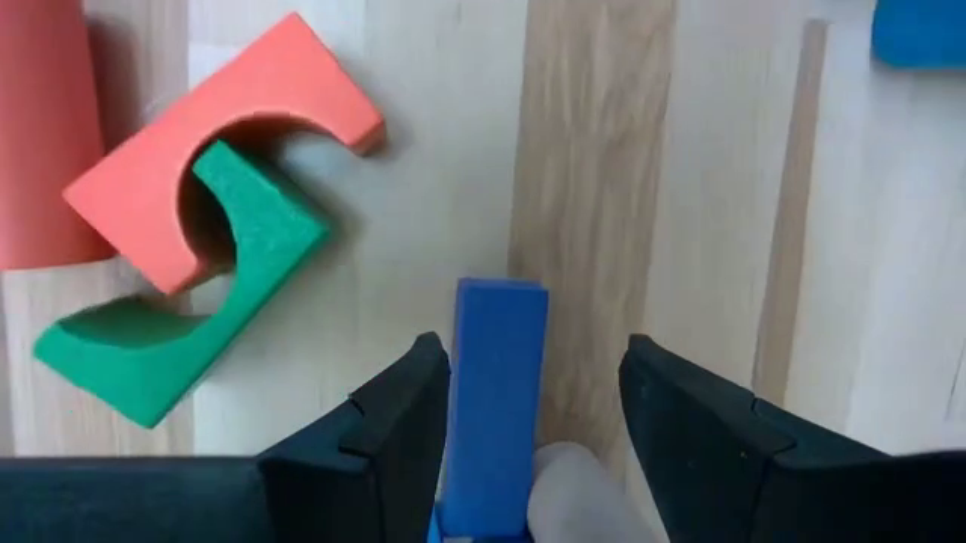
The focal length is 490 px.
Prompt: In the photo, does the green arch located at [269, 245] appear to the left of the hand?
Response: yes

Prompt: How far ahead along the tool axis is the blue bar located at [495, 395] from the TCP? Round it.
Response: approximately 2 cm

Prompt: how much to nudge the hand left or right for the coral arch located at [227, 101]
Round it.
Response: left by 6 cm

Prompt: In the image, to point at the coral arch located at [227, 101], up or down for the end effector?
Response: up

